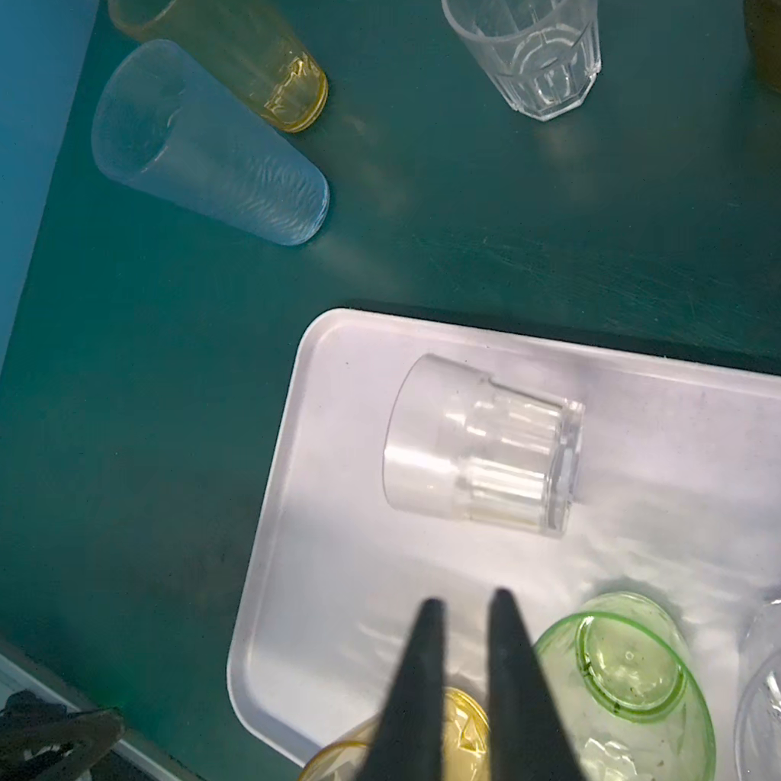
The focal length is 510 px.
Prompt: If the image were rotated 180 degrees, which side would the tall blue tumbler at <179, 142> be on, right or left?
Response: Right

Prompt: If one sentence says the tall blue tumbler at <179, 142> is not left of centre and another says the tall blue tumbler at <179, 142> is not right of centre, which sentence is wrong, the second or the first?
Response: The first

